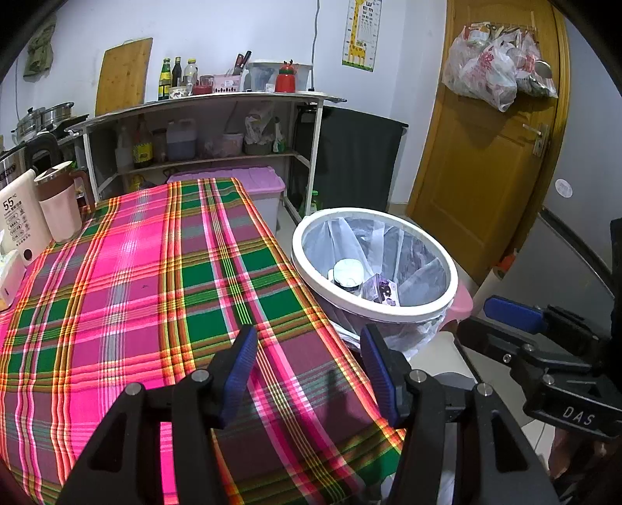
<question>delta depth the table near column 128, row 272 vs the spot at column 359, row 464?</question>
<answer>4.6 in</answer>
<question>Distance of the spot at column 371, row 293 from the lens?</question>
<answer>14.0 in</answer>
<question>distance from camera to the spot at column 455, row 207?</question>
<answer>47.3 in</answer>
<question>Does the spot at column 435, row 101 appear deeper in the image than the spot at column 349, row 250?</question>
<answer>yes</answer>
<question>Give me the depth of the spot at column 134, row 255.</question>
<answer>10.3 in</answer>
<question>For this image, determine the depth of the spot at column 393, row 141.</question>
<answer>50.1 in</answer>
